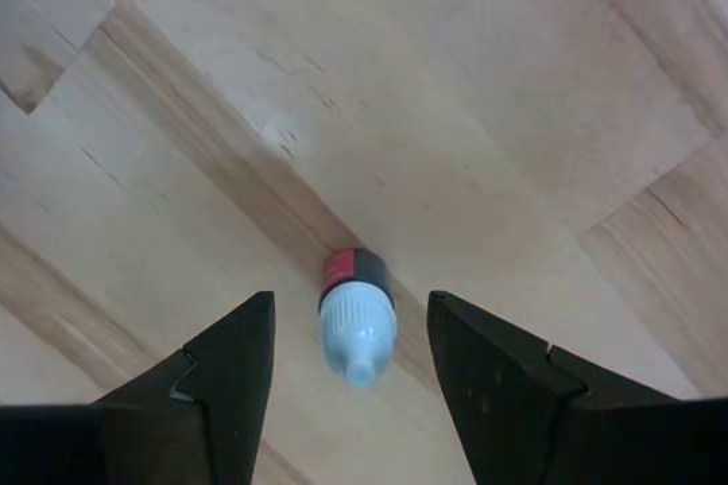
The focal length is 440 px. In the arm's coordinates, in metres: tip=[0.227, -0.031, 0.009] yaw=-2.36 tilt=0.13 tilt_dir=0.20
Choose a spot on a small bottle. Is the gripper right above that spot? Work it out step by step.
Small bottle: pixel (357, 328)
Going straight down, the gripper lands at: (360, 316)
Gap right in the picture ≈ 0.000 m
Gap up in the picture ≈ 0.006 m (as if seen from straight overhead; perspective puts the point's pixel below the landing spot)
Picture right, in the arm's axes = (cos(yaw), sin(yaw)) = (cos(-2.36), sin(-2.36)) = (-0.710, -0.704)
Picture up, in the arm's axes = (-sin(yaw), cos(yaw)) = (0.704, -0.710)
Move = gap right * picture right + gap up * picture up = 0.000 * (-0.710, -0.704) + 0.006 * (0.704, -0.710) = (0.004, -0.004) m
New position = tip + move = (0.227, -0.031) + (0.004, -0.004) = (0.231, -0.035) m
Length of the move = sqrt(0.004^2 + (-0.004)^2) = 0.006 m
Lined up (within 0.02 m)? 0.006 < 0.02, so yes
